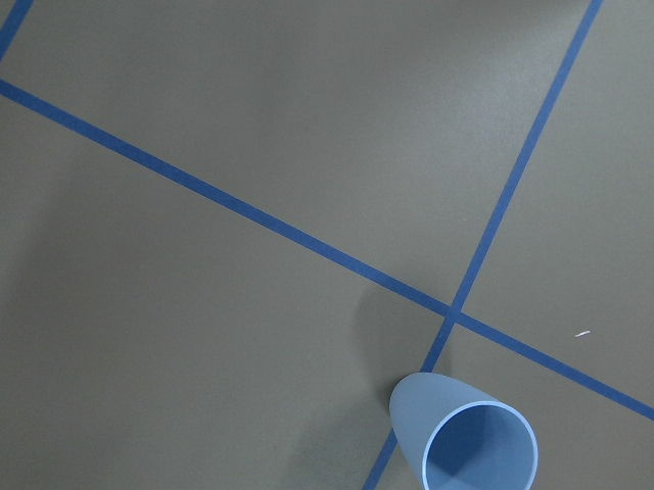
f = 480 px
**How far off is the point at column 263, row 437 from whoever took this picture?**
14.8in

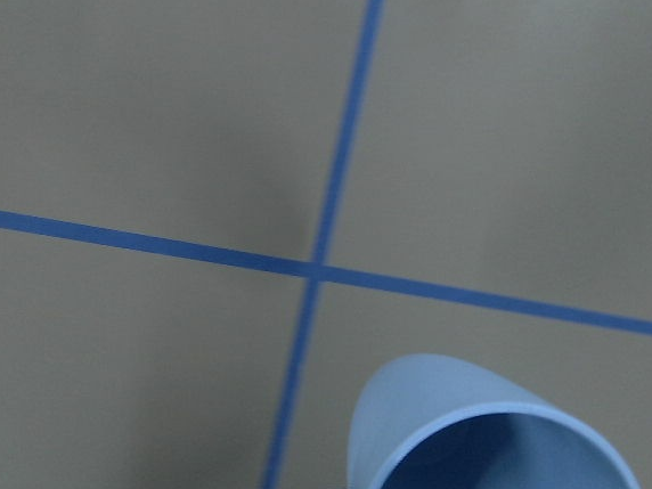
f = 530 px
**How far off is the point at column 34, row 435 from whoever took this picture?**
12.3in

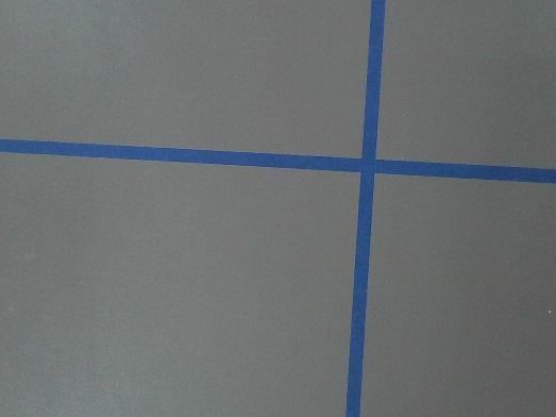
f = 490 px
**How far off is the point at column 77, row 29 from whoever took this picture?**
14.6in

